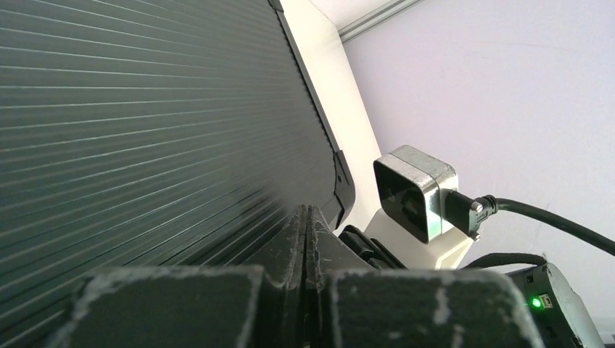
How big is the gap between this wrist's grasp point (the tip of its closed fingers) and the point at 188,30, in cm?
11.8

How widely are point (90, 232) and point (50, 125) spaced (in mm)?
36

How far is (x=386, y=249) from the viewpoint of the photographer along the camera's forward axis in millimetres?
172

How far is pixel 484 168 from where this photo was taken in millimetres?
746

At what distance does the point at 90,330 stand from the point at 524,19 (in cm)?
90.3

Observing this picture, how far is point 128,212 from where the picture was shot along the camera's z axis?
0.353 ft

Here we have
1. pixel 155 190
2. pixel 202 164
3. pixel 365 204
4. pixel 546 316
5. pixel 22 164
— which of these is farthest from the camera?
pixel 365 204

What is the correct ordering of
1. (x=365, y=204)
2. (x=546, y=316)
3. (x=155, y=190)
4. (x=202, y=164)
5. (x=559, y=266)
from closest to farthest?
1. (x=155, y=190)
2. (x=202, y=164)
3. (x=546, y=316)
4. (x=365, y=204)
5. (x=559, y=266)

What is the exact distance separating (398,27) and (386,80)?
0.136m

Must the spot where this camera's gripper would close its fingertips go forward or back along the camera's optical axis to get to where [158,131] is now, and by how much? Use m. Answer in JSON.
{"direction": "back", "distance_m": 0.020}

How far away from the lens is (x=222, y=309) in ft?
0.102

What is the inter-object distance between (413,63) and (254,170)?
2.459 feet

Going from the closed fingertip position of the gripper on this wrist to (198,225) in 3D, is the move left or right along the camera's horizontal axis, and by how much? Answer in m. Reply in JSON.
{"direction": "left", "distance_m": 0.044}

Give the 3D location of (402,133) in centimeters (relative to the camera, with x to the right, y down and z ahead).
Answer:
(24.8, -11.0, 82.2)

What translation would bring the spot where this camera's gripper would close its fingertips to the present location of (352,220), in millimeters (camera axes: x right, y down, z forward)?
(68, 51, 328)

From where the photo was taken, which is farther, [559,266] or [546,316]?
[559,266]

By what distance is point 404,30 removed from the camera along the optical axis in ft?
2.623

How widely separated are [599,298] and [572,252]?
10.4cm

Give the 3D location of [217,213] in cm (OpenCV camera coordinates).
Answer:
(-4.1, 1.7, 14.0)

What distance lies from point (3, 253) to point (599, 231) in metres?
0.914

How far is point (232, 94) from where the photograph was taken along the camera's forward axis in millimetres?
178

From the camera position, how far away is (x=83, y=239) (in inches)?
3.72

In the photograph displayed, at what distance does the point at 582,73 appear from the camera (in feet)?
2.138

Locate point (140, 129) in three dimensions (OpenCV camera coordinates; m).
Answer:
(-0.067, -0.018, 0.123)

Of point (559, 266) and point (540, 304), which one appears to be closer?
point (540, 304)

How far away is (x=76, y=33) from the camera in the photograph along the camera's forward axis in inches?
4.53

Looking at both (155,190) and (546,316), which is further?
(546,316)
